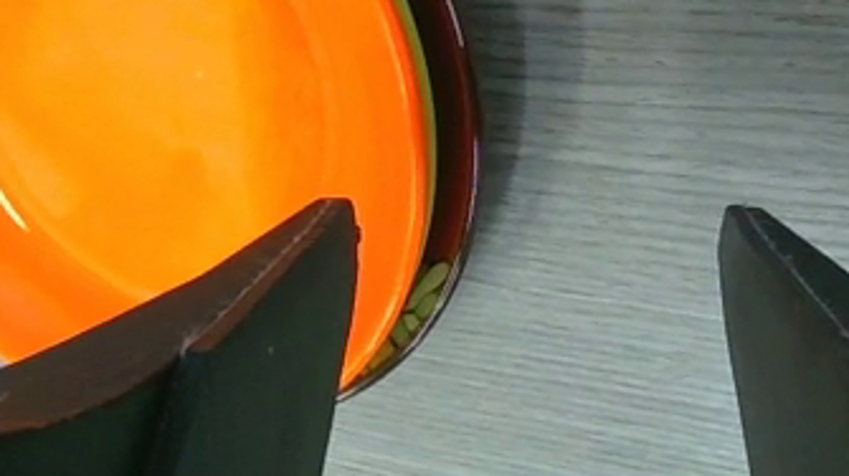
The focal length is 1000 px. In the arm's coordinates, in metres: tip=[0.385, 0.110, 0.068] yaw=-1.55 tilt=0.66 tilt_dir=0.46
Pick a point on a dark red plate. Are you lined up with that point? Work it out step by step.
Dark red plate: pixel (454, 79)
Spot straight below the gripper: (618, 127)
Gap right in the picture ≈ -0.025 m
Gap up in the picture ≈ 0.013 m
Picture right, in the arm's axes = (cos(yaw), sin(yaw)) = (cos(-1.55), sin(-1.55)) = (0.021, -1.000)
Picture up, in the arm's axes = (-sin(yaw), cos(yaw)) = (1.000, 0.021)
Move = gap right × picture right + gap up × picture up = -0.025 × (0.021, -1.000) + 0.013 × (1.000, 0.021) = (0.012, 0.025) m
Target = tip + move = (0.385, 0.110) + (0.012, 0.025) = (0.397, 0.135) m
Distance to move = √(0.012² + 0.025²) = 0.028 m
Lined up (within 0.02 m)? 0.028 ≥ 0.02, so no
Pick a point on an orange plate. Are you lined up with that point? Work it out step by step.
Orange plate: pixel (117, 79)
Spot straight below the gripper: (618, 127)
Gap right in the picture ≈ -0.108 m
Gap up in the picture ≈ 0.003 m
Picture right, in the arm's axes = (cos(yaw), sin(yaw)) = (cos(-1.55), sin(-1.55)) = (0.021, -1.000)
Picture up, in the arm's axes = (-sin(yaw), cos(yaw)) = (1.000, 0.021)
Move = gap right × picture right + gap up × picture up = -0.108 × (0.021, -1.000) + 0.003 × (1.000, 0.021) = (0.001, 0.108) m
Target = tip + move = (0.385, 0.110) + (0.001, 0.108) = (0.386, 0.218) m
Distance to move = √(0.001² + 0.108²) = 0.108 m
Lined up (within 0.02 m)? 0.108 ≥ 0.02, so no
